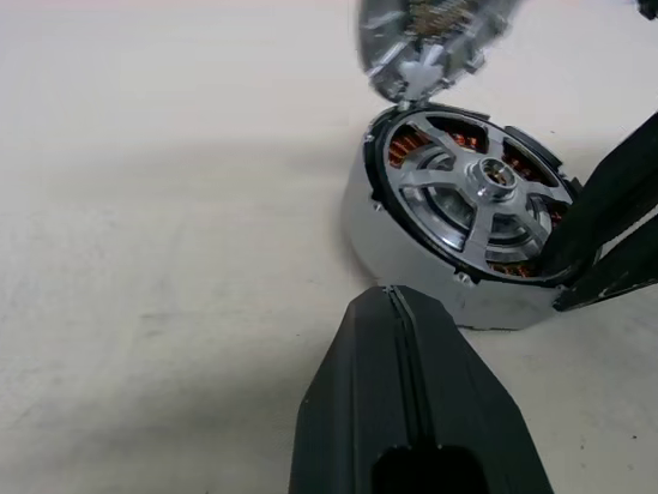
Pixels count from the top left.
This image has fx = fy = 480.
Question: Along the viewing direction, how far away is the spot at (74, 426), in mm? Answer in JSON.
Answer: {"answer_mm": 115}

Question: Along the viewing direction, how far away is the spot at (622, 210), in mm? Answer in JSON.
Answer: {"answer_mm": 131}

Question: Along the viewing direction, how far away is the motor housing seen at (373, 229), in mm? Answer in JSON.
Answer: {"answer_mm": 141}

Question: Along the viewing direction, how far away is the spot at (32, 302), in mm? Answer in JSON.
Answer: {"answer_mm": 140}

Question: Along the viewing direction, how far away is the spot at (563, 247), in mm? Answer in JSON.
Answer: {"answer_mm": 135}

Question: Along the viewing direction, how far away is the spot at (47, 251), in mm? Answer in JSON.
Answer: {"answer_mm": 152}

